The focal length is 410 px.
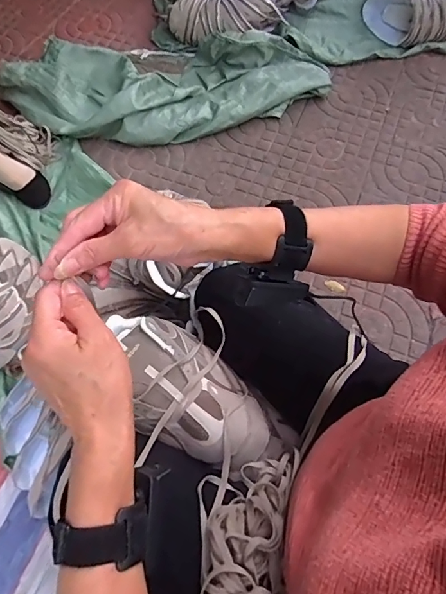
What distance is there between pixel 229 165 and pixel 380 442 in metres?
0.979

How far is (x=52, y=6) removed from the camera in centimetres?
145.1

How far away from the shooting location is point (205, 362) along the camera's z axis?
0.611 meters

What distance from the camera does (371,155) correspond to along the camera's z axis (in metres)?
1.146

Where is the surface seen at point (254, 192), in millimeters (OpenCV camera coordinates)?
(90, -296, 1119)

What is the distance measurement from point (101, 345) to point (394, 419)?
221 millimetres

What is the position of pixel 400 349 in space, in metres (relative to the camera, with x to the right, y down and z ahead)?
(0.396, 0.110, 0.917)

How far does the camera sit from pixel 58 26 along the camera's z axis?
4.597ft

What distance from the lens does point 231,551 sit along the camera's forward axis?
0.442 metres

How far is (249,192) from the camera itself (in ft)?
3.665

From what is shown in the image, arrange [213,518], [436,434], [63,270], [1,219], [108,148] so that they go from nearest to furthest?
1. [436,434]
2. [63,270]
3. [213,518]
4. [1,219]
5. [108,148]

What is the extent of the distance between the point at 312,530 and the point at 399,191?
0.960 metres

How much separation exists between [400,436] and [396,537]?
2.52 inches

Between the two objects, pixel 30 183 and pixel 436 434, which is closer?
pixel 436 434

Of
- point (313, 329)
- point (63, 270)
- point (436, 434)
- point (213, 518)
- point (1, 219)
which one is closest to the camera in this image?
point (436, 434)

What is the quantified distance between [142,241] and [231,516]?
1.027 feet

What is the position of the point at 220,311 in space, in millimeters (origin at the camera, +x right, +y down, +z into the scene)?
(-1, 17, 624)

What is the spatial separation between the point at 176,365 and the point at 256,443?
144 millimetres

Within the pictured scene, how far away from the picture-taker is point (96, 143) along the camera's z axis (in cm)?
118.2

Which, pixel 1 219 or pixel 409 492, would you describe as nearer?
pixel 409 492

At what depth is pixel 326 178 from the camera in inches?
44.30

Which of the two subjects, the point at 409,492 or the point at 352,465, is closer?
the point at 409,492

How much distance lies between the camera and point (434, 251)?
0.345 meters
